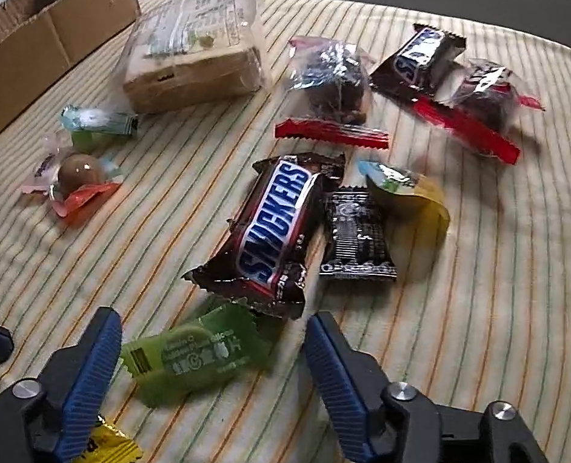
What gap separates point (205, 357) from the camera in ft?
0.38

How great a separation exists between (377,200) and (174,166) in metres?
0.10

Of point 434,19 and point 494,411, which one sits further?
point 434,19

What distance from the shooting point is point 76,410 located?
6.7 cm

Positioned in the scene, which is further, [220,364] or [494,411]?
[220,364]

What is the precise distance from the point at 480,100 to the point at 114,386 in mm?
196

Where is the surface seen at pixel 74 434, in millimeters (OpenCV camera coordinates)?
(-43, 45, 63)

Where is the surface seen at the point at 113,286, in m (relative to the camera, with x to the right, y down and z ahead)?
(-0.071, 0.023, 0.142)

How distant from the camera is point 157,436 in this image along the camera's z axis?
0.356ft

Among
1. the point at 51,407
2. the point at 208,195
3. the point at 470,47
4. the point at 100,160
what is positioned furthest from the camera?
the point at 470,47

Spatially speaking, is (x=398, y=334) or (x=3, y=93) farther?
(x=3, y=93)

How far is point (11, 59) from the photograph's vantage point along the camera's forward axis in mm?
196

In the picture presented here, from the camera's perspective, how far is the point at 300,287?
0.414ft

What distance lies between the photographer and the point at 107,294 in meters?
0.14

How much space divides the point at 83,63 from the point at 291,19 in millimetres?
178

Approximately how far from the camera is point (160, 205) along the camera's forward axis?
16.7 centimetres

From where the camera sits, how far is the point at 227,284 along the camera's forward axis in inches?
4.88

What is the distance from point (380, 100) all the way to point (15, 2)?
0.42 m

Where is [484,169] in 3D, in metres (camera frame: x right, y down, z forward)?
(0.100, -0.029, 0.165)

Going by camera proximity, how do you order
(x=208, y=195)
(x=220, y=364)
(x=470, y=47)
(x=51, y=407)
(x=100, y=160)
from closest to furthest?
(x=51, y=407), (x=220, y=364), (x=208, y=195), (x=100, y=160), (x=470, y=47)

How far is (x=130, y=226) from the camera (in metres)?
0.16

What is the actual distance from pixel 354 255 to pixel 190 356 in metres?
0.07

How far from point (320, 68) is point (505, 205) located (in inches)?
4.37
